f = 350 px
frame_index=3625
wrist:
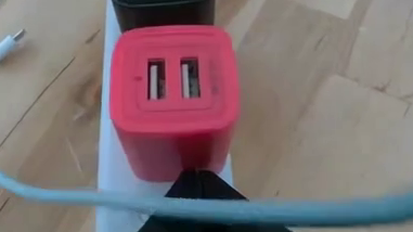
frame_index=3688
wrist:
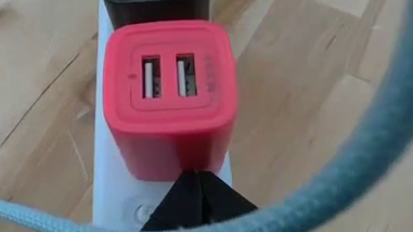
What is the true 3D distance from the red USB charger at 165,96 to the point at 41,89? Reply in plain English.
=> roughly 4.6in
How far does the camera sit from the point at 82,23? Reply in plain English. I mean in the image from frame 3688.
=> Looks like 7.5in.
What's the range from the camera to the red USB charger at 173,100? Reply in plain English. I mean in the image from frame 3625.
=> It's 3.4in away.
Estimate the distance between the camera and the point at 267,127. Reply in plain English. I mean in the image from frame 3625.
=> Roughly 6.6in.
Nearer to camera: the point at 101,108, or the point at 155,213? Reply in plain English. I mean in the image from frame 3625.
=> The point at 155,213 is closer to the camera.
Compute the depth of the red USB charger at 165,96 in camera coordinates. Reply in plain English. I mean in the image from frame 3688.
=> The camera is 3.3in from the red USB charger at 165,96.
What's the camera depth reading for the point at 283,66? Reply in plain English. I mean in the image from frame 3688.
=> Close to 7.0in.
